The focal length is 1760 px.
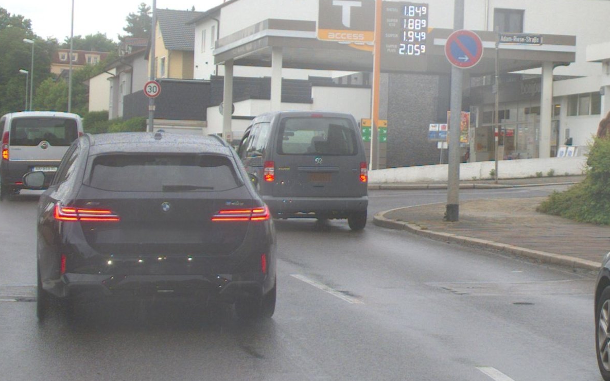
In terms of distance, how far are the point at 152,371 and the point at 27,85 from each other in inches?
109

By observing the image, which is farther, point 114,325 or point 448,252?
point 448,252

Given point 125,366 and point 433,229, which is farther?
point 433,229

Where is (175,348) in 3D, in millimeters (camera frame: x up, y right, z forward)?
(-1107, -909, 12470)

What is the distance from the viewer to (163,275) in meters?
12.8

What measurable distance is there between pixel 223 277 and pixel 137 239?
69 centimetres

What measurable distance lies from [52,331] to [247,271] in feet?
4.84

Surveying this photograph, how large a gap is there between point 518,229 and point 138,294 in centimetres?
1353

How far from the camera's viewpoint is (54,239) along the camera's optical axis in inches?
506

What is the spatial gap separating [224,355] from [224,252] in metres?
0.75

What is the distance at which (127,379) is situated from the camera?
1076 centimetres

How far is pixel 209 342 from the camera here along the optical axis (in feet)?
42.0

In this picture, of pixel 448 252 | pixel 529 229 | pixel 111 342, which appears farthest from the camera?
pixel 529 229

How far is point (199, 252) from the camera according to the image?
42.3 feet

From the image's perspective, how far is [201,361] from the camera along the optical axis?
13024 millimetres

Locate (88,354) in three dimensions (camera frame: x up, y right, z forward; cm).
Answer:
(-117, -155, 1270)

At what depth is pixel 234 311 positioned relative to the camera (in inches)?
521

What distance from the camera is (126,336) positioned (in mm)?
12860

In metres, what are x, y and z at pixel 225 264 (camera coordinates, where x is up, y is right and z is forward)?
(-0.54, -0.58, 13.01)

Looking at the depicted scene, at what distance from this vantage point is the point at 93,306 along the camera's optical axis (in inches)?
526

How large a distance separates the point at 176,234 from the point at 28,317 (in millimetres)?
1276

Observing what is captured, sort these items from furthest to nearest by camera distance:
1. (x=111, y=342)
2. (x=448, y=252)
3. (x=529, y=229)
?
(x=529, y=229) → (x=448, y=252) → (x=111, y=342)
